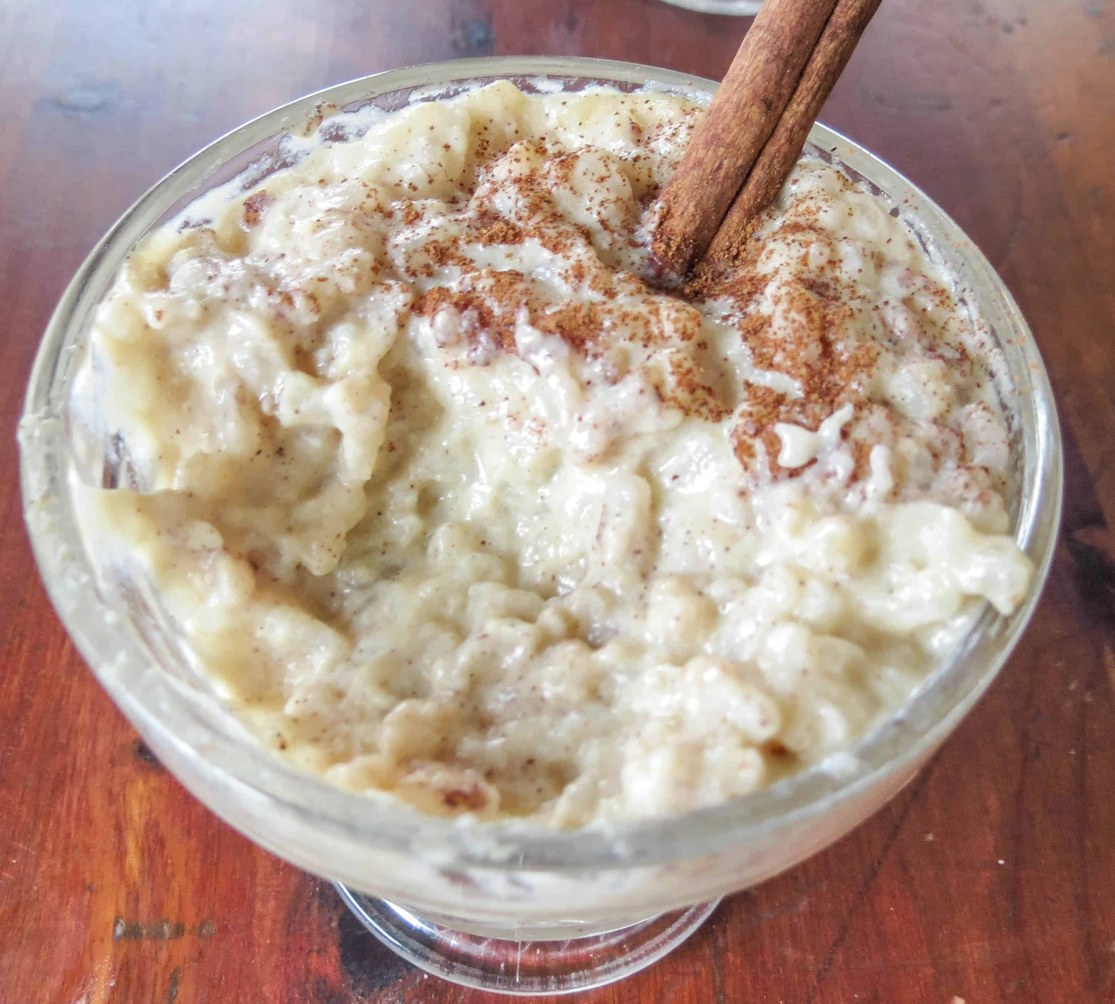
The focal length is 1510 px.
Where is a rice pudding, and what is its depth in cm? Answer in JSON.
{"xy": [550, 463], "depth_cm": 17.7}
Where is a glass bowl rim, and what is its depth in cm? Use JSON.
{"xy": [386, 812], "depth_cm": 14.6}
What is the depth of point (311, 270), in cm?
17.8
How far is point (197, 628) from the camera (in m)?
0.166
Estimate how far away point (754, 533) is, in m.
0.167
